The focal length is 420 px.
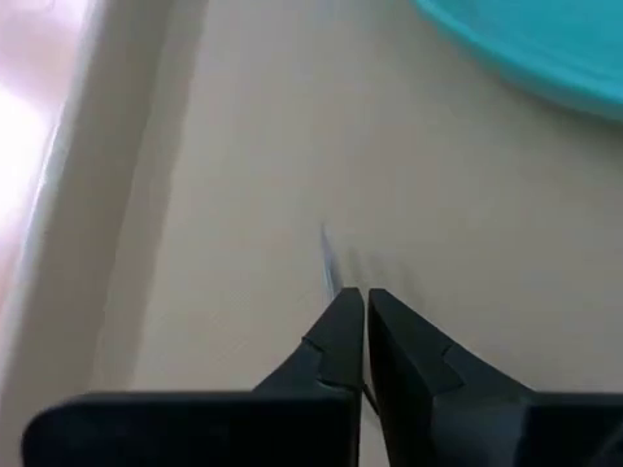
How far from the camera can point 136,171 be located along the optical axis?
0.176 m

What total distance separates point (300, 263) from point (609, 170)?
4.32 inches

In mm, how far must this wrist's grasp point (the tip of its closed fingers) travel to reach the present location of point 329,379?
49

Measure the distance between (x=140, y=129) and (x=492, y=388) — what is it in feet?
0.551

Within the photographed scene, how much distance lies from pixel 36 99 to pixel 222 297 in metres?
0.130

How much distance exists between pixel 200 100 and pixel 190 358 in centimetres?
10.0

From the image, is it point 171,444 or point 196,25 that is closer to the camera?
point 171,444

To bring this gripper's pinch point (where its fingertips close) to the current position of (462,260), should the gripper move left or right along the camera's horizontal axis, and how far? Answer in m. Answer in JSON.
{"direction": "right", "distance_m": 0.034}

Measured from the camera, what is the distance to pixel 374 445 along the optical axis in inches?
4.88

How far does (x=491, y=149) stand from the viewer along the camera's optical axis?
5.75 inches

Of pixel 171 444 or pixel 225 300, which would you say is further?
pixel 225 300

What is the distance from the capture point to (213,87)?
17.2 centimetres

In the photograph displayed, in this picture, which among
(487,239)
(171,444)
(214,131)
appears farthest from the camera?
(214,131)

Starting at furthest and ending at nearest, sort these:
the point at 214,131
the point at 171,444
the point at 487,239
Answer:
the point at 214,131 > the point at 487,239 > the point at 171,444

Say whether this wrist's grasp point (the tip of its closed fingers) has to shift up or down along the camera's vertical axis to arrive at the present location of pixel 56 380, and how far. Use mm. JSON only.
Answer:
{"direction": "down", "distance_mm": 33}

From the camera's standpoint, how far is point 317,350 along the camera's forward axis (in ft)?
0.234

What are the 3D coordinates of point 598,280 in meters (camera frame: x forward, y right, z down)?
(0.127, 0.091, 0.015)

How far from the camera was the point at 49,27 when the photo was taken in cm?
20.3

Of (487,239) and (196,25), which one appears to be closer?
(487,239)

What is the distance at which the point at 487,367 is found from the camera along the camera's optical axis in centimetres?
6.5

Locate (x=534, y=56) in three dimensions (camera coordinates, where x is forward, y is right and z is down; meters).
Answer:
(0.129, 0.071, -0.056)

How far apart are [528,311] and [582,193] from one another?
44 mm

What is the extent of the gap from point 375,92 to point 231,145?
0.059 meters

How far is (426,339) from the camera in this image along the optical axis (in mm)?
76

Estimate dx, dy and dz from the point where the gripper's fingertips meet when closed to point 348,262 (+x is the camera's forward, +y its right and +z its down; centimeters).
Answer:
(3.6, -0.4, -1.0)

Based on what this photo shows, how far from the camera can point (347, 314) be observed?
0.087 metres

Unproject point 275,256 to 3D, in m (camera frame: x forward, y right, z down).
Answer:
(0.152, -0.013, 0.008)
